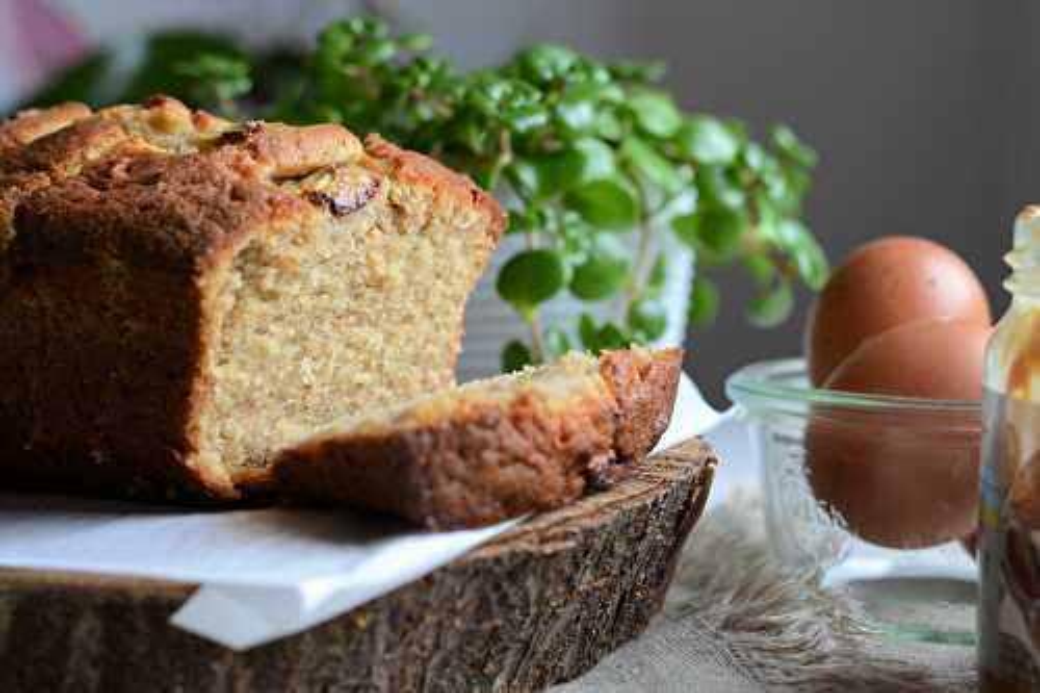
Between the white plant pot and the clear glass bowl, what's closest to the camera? The clear glass bowl
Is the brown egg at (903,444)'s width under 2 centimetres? No
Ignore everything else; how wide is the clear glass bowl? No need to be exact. 9 centimetres
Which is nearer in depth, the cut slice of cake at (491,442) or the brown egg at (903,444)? The cut slice of cake
